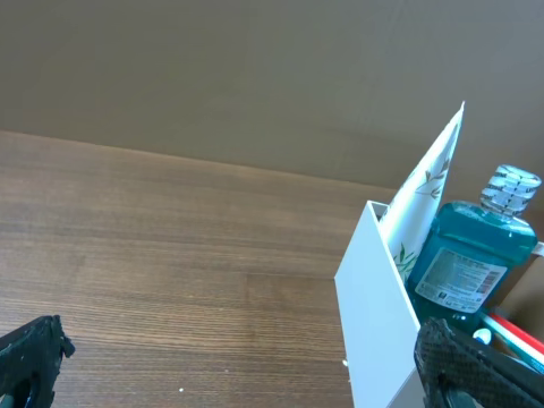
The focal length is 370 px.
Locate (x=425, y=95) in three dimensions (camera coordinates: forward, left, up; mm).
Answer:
(619, -248, 176)

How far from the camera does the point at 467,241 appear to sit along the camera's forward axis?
1.068 feet

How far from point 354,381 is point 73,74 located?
0.539 m

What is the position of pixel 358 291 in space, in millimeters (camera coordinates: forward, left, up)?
(334, -76, -78)

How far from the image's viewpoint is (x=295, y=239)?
47.1 centimetres

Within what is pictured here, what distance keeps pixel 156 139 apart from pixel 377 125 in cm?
37.0

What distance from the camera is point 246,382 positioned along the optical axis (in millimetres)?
279

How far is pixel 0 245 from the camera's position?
1.090 feet

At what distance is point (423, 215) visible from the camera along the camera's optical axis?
0.310 meters

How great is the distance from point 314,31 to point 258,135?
0.582 feet

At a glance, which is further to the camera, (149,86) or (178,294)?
(149,86)

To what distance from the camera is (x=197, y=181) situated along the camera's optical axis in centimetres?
54.4

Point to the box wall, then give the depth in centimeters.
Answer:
[376,299], 29.0 centimeters

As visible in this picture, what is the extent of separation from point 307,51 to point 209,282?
0.379m

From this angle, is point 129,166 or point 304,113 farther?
point 304,113

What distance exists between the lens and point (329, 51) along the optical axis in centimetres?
55.9

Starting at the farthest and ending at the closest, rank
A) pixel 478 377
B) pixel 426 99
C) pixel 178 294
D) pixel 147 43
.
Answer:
1. pixel 426 99
2. pixel 147 43
3. pixel 178 294
4. pixel 478 377

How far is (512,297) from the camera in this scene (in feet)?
1.318
